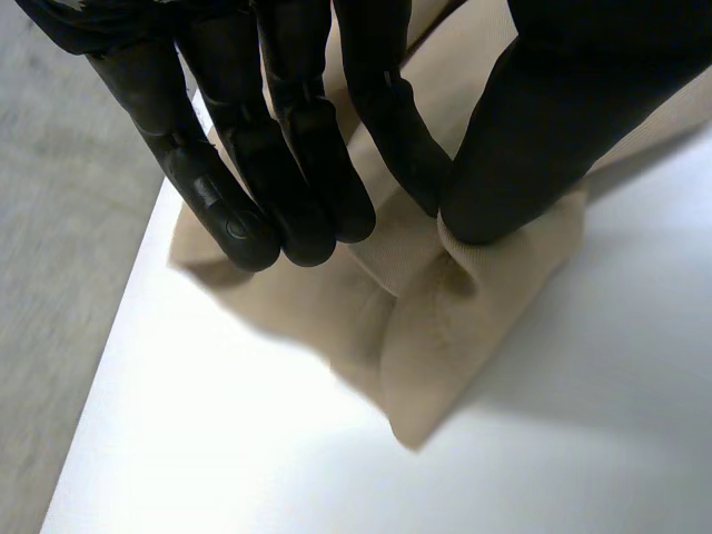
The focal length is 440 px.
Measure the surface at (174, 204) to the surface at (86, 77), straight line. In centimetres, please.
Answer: 17.3 cm
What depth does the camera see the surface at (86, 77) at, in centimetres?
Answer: 47.0 cm
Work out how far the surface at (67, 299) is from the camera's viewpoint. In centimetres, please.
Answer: 44.0 cm
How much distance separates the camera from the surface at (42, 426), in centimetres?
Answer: 41.6 cm
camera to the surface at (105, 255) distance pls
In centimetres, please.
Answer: 46.8 cm
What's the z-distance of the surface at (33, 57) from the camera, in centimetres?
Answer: 43.8 cm
